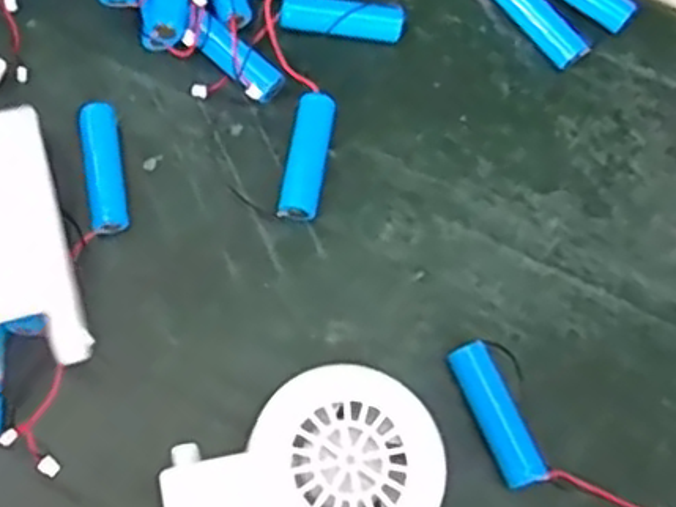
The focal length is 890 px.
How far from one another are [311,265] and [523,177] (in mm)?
95

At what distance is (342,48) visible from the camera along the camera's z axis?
375 mm

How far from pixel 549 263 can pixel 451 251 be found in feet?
0.126

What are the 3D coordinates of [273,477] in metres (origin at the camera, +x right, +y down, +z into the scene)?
(-0.020, 0.067, 0.268)

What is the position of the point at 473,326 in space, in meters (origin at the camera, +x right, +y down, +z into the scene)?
(0.050, 0.027, 0.344)

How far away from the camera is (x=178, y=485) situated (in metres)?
0.279

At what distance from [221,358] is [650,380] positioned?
0.159m

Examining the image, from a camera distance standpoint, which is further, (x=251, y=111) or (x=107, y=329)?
(x=251, y=111)

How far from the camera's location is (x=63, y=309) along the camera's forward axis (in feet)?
0.963

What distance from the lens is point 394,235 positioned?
1.156 feet

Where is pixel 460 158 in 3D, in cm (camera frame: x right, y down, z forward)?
(4.9, -3.9, 36.6)

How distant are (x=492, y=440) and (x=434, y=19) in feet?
0.583

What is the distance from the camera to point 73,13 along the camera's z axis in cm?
35.9

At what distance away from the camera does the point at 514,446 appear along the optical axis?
31.9 centimetres

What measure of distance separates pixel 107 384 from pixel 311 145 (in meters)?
0.120

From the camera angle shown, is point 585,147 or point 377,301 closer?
point 377,301

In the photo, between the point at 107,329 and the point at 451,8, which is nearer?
the point at 107,329

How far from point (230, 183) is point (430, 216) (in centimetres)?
8.0

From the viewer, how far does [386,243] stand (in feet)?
1.150

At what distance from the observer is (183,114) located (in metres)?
0.355

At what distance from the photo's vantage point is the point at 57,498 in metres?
0.303
